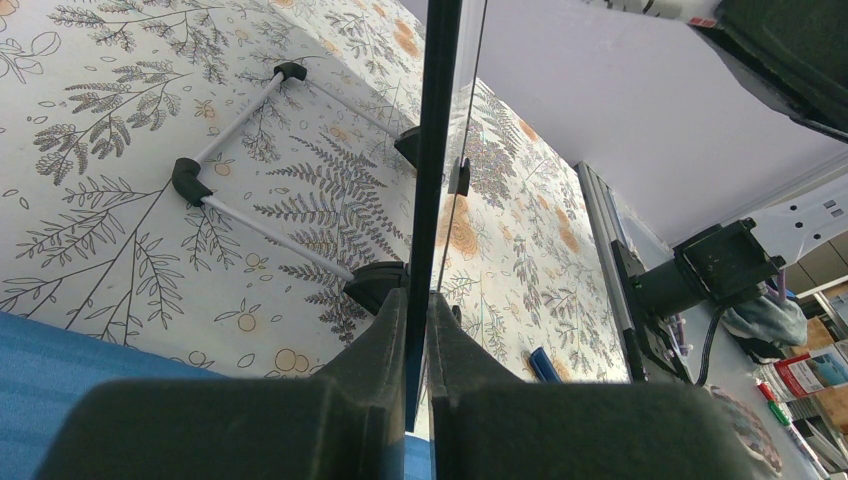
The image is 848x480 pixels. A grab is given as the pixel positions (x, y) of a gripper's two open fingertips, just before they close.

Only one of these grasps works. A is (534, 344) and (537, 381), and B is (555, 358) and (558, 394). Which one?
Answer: A

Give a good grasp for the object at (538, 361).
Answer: [[523, 338], [555, 391]]

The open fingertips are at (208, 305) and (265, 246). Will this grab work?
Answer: No

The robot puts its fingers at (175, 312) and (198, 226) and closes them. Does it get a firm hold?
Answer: No

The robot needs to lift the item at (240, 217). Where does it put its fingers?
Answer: [[249, 268], [267, 218]]

